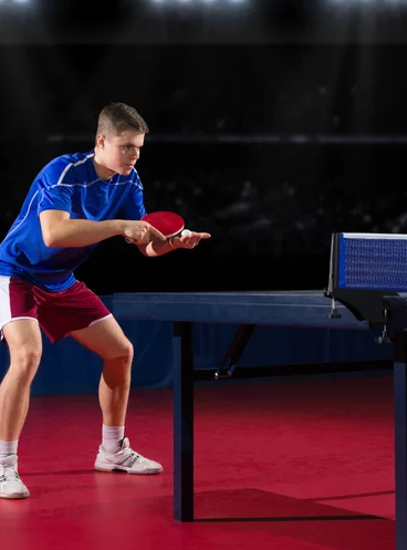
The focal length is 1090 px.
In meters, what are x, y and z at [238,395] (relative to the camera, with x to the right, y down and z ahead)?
(0.26, 0.90, 8.14)

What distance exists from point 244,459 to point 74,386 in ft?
10.3

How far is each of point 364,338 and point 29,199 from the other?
5.38 metres

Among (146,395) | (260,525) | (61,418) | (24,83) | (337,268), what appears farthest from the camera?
(24,83)

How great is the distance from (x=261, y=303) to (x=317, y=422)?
3.36 meters

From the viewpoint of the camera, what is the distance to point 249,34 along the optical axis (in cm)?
1044

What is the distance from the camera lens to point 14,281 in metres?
4.58

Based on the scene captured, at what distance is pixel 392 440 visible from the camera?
6.01m

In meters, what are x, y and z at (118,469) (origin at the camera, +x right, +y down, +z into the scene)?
(-0.39, 0.89, 5.00)

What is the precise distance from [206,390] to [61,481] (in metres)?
3.83

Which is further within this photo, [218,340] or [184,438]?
[218,340]

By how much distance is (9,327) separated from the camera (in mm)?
4542

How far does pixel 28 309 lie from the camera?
4590 mm

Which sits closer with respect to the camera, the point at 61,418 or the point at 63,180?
the point at 63,180

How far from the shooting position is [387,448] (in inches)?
227

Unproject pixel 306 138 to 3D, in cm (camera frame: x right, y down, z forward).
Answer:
(100, -132, 1061)

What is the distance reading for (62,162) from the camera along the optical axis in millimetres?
4434

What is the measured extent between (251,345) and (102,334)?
14.4 feet

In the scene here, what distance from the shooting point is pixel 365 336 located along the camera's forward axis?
944cm

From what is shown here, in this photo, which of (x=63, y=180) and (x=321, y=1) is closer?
(x=63, y=180)

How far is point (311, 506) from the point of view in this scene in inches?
168

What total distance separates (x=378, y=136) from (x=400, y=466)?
779 centimetres

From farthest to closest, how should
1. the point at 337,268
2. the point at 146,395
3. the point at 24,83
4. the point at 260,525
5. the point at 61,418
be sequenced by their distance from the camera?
the point at 24,83 → the point at 146,395 → the point at 61,418 → the point at 260,525 → the point at 337,268
